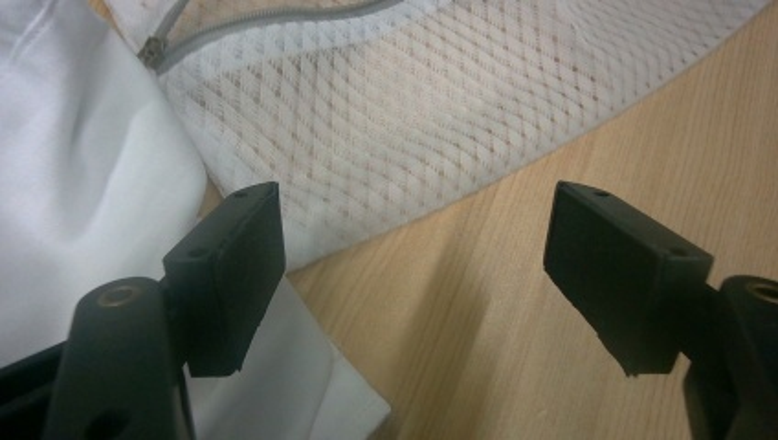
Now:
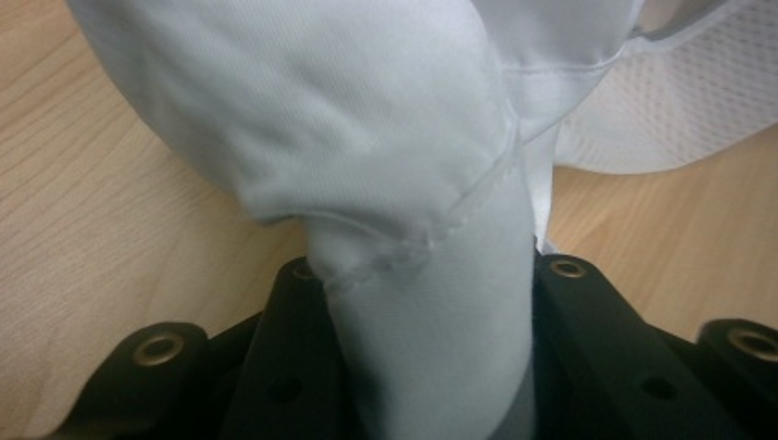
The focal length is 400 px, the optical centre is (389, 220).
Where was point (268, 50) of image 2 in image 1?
out of view
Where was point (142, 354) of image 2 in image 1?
on the gripper
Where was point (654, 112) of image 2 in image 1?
out of view
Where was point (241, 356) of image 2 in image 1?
on the gripper
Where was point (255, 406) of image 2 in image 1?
on the gripper
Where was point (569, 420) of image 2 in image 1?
on the gripper
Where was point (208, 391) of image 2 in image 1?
on the gripper
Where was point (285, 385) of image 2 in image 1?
on the gripper
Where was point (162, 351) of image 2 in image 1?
on the gripper
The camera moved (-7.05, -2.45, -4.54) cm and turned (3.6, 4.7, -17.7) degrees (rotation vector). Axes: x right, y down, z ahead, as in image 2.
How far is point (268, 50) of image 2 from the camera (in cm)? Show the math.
In image 1: out of view, so can't triangulate
Depth: about 5.8 cm
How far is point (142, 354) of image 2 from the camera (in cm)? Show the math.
In image 1: it moves with the camera, so can't triangulate
Depth: about 6.0 cm
